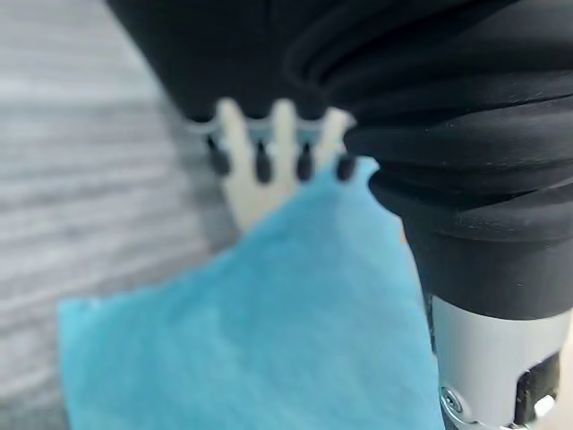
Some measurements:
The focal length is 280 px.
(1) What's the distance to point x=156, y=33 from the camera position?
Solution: Approximately 76 millimetres.
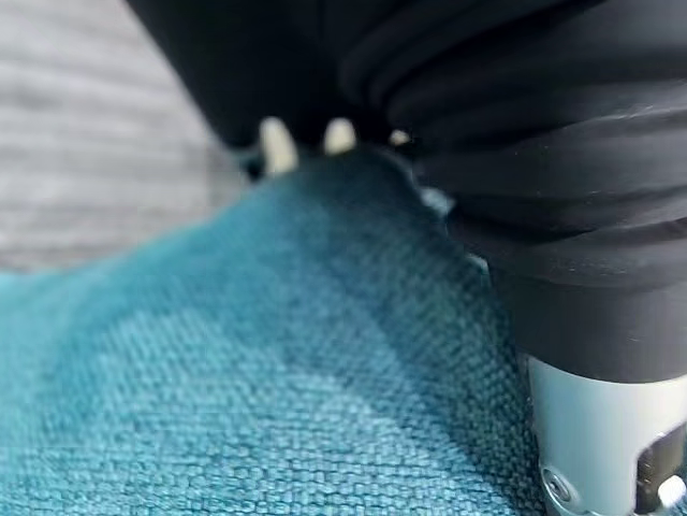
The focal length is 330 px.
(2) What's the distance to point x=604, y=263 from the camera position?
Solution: Approximately 61 millimetres.
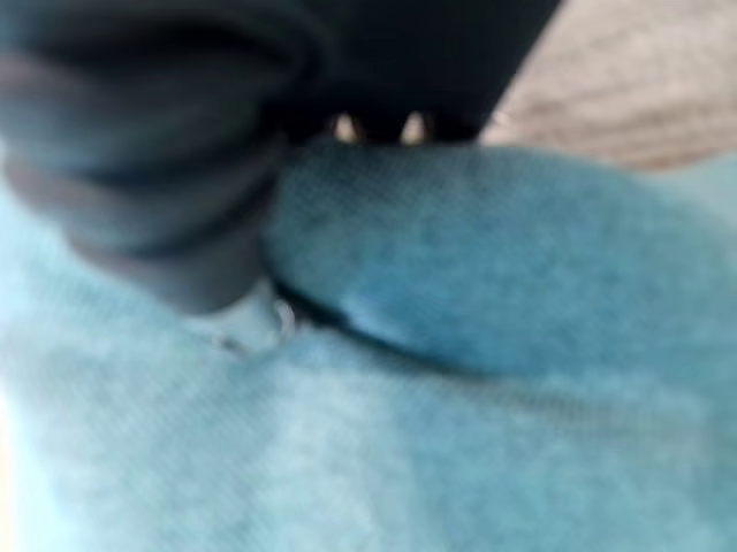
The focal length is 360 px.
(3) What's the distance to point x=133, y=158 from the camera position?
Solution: Approximately 61 millimetres.
